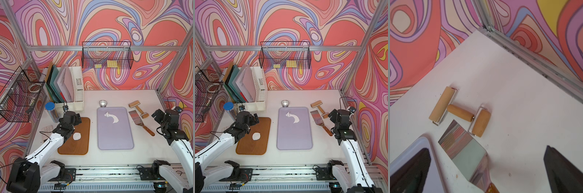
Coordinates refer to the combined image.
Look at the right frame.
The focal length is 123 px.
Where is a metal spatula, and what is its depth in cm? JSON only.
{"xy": [465, 146], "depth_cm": 31.8}
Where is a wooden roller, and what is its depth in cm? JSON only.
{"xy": [460, 114], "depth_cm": 34.5}
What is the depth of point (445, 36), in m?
0.508
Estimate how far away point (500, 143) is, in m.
0.292
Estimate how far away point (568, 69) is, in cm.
31.0
